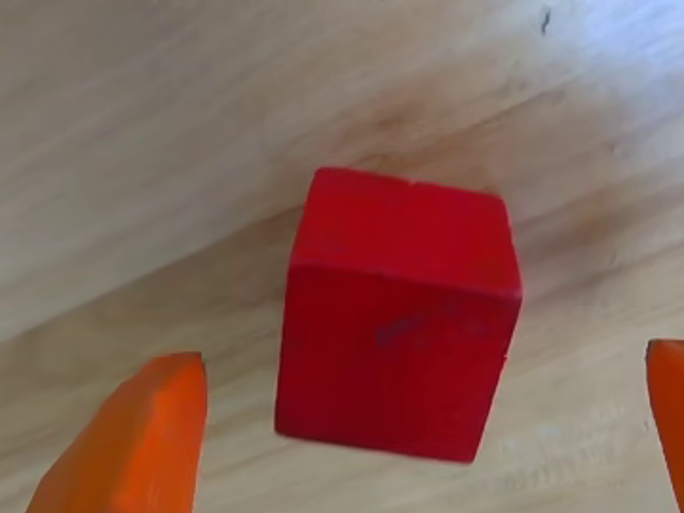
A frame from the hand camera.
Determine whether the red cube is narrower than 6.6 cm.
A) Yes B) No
A) Yes
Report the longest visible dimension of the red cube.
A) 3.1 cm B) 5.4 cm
B) 5.4 cm
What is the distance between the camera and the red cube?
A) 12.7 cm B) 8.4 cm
A) 12.7 cm
